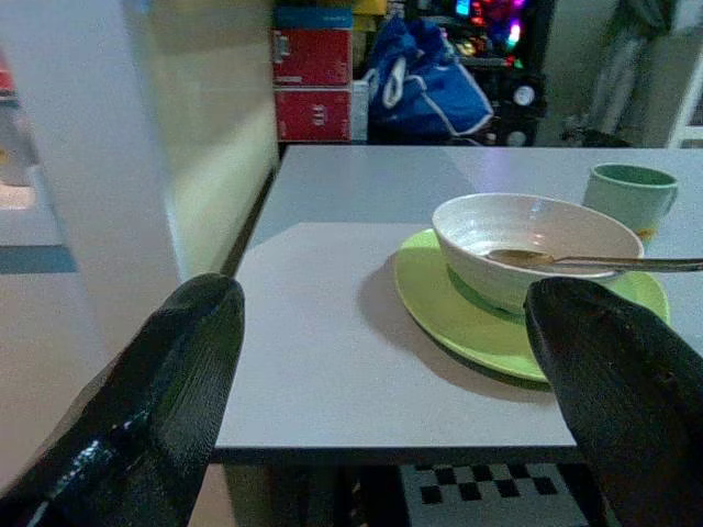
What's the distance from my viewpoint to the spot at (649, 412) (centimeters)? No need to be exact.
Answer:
about 6 centimeters
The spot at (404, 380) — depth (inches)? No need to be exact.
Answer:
about 11 inches
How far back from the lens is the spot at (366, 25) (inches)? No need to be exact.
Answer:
about 36 inches
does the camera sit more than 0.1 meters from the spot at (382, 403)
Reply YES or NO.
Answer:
YES
